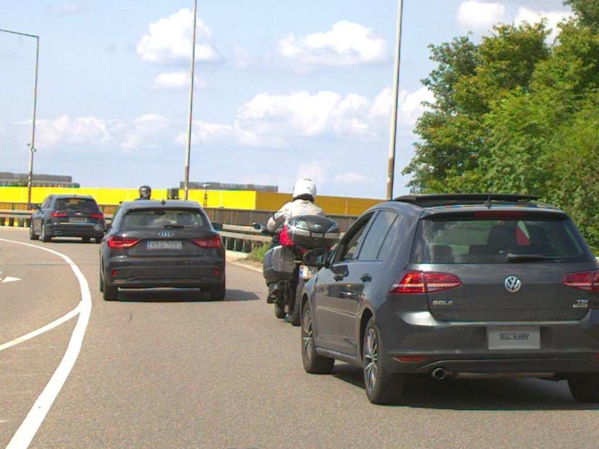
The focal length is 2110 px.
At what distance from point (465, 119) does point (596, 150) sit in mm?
14971

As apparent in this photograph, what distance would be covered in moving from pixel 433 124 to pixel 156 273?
22.8 metres

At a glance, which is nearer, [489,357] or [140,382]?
[489,357]

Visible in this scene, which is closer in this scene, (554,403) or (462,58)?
(554,403)

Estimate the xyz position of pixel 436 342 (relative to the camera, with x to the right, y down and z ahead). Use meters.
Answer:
(0.90, 0.77, 13.88)

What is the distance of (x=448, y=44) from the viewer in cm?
5165

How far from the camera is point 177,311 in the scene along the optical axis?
26.8 meters

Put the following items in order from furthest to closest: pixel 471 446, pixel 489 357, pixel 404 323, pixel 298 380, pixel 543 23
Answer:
pixel 543 23 > pixel 298 380 > pixel 404 323 > pixel 489 357 > pixel 471 446

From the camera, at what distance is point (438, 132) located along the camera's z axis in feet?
164

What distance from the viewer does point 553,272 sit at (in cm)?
1392

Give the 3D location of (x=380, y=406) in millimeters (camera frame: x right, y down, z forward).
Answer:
(574, 1290, 15054)

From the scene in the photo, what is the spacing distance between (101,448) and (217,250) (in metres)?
16.1

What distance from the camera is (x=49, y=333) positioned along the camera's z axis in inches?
886

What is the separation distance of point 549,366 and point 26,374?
17.2 ft

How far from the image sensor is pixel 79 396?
1558 cm

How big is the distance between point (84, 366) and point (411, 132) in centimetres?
3282

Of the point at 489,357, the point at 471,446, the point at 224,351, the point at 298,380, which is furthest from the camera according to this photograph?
the point at 224,351

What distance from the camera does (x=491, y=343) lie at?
13833 mm

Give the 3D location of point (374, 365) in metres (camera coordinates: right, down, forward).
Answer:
(0.55, 1.03, 15.49)

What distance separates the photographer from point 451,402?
13815 millimetres

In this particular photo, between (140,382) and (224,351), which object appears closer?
(140,382)

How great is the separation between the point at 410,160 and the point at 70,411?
119 feet

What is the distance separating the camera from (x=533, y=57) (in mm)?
48307
